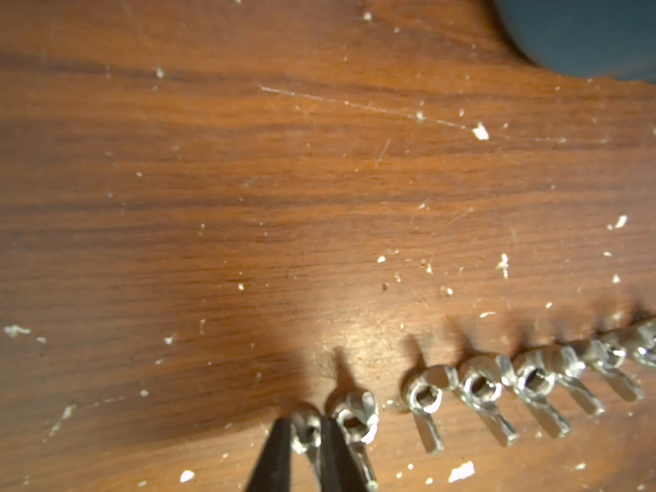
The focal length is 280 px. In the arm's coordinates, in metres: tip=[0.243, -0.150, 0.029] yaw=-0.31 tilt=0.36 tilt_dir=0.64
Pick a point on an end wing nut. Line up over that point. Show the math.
End wing nut: at (306, 431)
Spot straight below the gripper: (295, 399)
Error right in the picture ≈ 0.003 m
Error up in the picture ≈ -0.010 m
Picture right, in the arm's axes = (cos(yaw), sin(yaw)) = (cos(-0.31), sin(-0.31)) = (0.952, -0.305)
Picture up, in the arm's axes = (-sin(yaw), cos(yaw)) = (0.305, 0.952)
Move = error right * picture right + error up * picture up = 0.003 * (0.952, -0.305) + (-0.010) * (0.305, 0.952) = (0.000, -0.010) m
Goal = tip + move = (0.243, -0.150) + (0.000, -0.010) = (0.243, -0.160) m
Distance to move = sqrt(0.000^2 + (-0.010)^2) = 0.010 m
Lined up before moving (within 0.02 m)? 0.010 < 0.02, so yes
